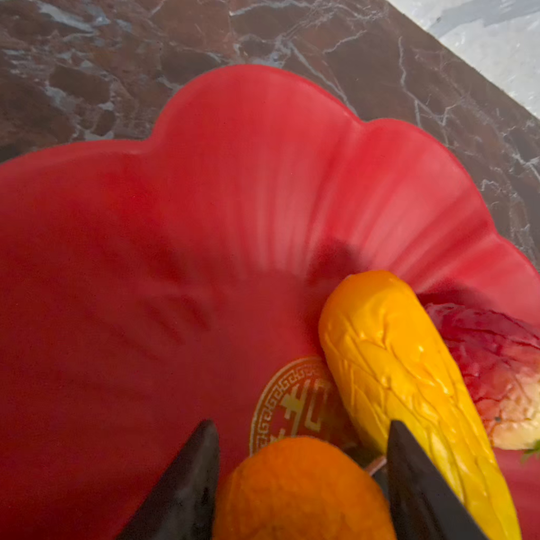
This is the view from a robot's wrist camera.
Q: Moving straight at a fixed speed, which of the small orange located at column 298, row 502 or the yellow fruit located at column 394, row 368 would take the camera more seconds to touch?
A: the yellow fruit
Q: On the horizontal interval spanning the centers of the small orange located at column 298, row 502 and the yellow fruit located at column 394, row 368, which end, left or right, is the yellow fruit located at column 394, row 368 at?
A: right
Q: Of the two sideways gaps around the fruit bowl located at column 97, row 299, is the gap to the left border the smaller one?
A: yes
Q: If this photo is mirrored horizontally, which side of the small orange located at column 298, row 502 will the yellow fruit located at column 394, row 368 be on, left or right?
A: left
